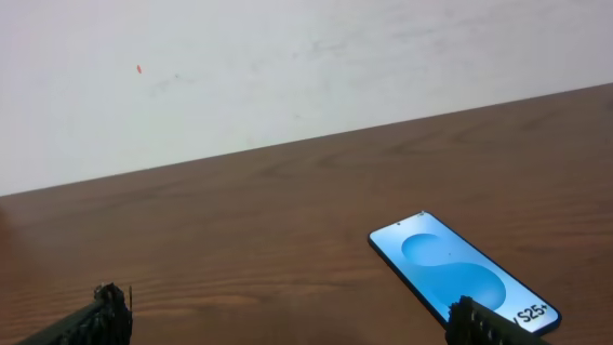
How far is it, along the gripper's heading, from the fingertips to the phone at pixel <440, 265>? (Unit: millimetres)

177 mm along the approach axis.

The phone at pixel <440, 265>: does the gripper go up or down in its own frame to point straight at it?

Go down.

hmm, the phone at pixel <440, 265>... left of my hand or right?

Right!

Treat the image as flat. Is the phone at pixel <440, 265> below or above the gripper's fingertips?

In the image, the phone at pixel <440, 265> is above the gripper's fingertips.

